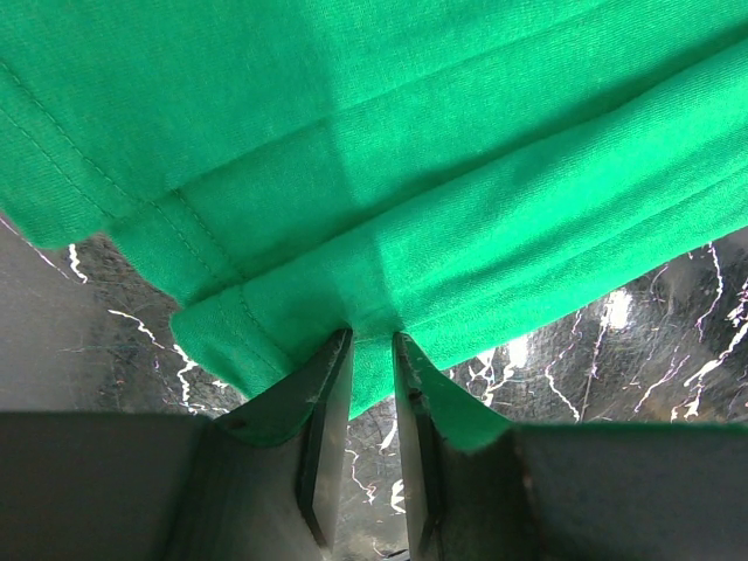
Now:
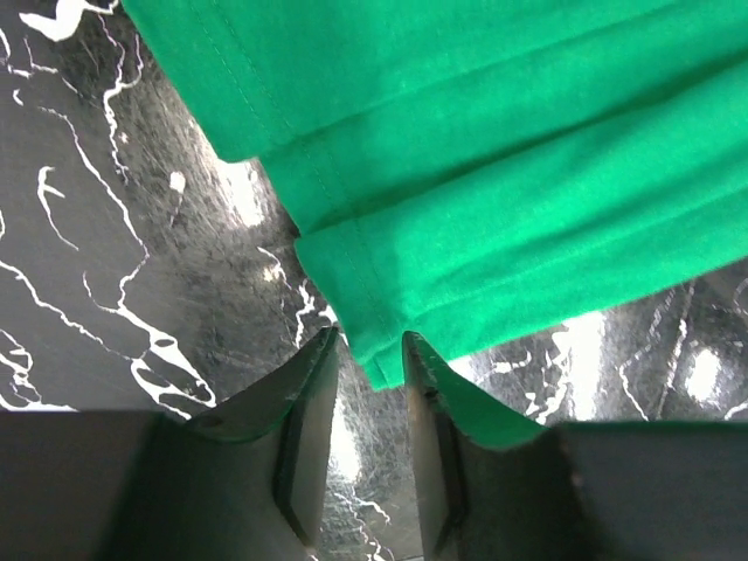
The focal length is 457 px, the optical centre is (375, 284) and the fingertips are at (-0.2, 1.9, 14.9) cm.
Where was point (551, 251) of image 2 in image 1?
[469, 291]
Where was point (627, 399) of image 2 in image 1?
[554, 395]
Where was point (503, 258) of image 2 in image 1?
[417, 303]
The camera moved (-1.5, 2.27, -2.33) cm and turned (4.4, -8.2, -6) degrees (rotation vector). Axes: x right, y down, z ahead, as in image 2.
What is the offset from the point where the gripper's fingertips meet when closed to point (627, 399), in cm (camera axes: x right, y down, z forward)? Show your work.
Match in image 1: (554, 395)
Lens distortion: small
Corrected for the turn = (554, 395) rotated by (-4.4, 8.2, 6) degrees = (624, 466)
Parallax in y = 466 − 399 = 67 px
Pixels from centre = 466 − 284 = 182 px
Depth = (focal length × move down − pixels from centre × move ahead) / parallax = (457 × 2.27 − 182 × (-2.33)) / 67 = (1037.39 − (-424.06)) / 67 = 1461.45 / 67 = 21.8 cm
Right of the camera = (x − centre x) × depth / focal length = (627 − 375) × 21.8 / 457 = 12.0 cm
Down from the camera = (y − centre y) × depth / focal length = (399 − 284) × 21.8 / 457 = 5.5 cm
Offset = (right, down, depth) − fingertips = (12.0, 5.5, 21.8) − (-0.2, 1.9, 14.9) = (12.2, 3.6, 6.9) cm
Between the fingers? no
